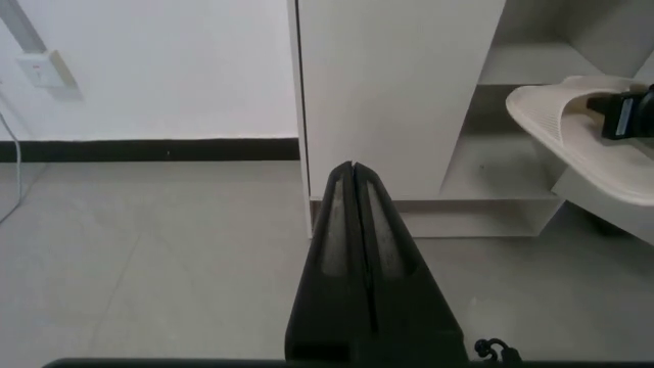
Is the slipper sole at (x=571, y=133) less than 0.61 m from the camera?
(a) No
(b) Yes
b
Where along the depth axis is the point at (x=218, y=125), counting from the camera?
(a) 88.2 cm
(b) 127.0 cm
a
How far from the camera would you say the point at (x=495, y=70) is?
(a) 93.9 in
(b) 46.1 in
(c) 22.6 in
c
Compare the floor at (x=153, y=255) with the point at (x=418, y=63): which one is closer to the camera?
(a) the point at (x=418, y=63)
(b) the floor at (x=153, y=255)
a
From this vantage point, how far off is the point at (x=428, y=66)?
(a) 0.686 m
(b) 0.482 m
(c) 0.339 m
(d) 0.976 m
b
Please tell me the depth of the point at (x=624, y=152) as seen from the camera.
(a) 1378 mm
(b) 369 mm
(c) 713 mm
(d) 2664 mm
b
